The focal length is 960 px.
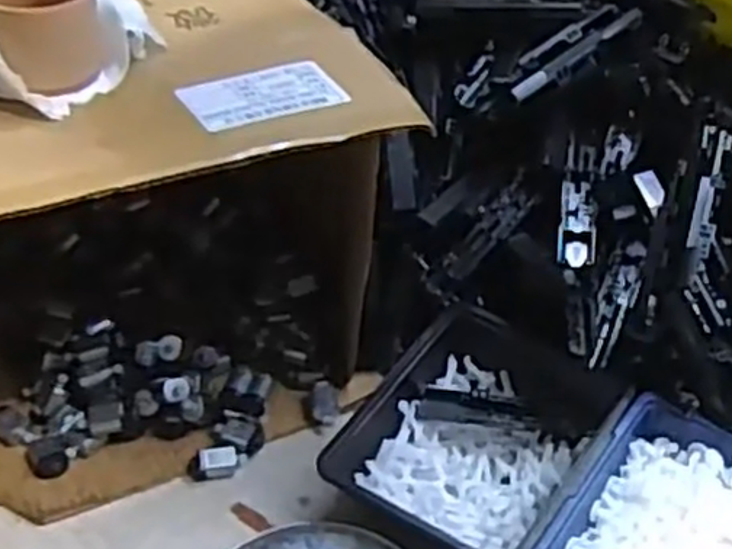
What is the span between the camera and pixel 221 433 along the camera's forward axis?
2.190 feet

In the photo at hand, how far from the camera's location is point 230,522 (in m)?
0.626

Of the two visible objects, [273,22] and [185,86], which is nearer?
[185,86]

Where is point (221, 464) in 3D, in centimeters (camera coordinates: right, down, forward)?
(-9.4, 12.5, 64.2)

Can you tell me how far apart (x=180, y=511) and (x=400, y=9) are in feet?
1.260

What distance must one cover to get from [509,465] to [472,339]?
9.5cm

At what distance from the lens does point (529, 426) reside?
0.648 meters

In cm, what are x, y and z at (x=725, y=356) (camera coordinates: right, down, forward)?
(22.4, 5.1, 57.6)

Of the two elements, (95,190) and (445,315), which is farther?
(445,315)

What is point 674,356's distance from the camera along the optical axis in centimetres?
59.5

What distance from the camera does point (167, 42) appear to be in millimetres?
618

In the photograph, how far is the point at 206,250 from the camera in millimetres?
787

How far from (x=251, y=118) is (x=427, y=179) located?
0.180 metres

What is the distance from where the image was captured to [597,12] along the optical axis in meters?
0.678

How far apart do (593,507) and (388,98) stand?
28.0 cm

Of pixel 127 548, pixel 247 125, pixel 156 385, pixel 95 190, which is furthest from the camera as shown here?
pixel 156 385

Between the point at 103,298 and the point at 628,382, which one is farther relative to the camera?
the point at 103,298

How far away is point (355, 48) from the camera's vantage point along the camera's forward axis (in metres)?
0.626

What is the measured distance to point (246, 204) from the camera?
82.7cm

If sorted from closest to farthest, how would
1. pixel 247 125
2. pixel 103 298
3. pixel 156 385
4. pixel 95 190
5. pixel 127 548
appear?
pixel 95 190
pixel 247 125
pixel 127 548
pixel 156 385
pixel 103 298

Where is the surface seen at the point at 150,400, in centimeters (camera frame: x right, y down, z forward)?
(-14.5, 8.7, 67.4)

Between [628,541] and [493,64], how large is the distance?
0.349 meters

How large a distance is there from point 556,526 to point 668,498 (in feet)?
0.255
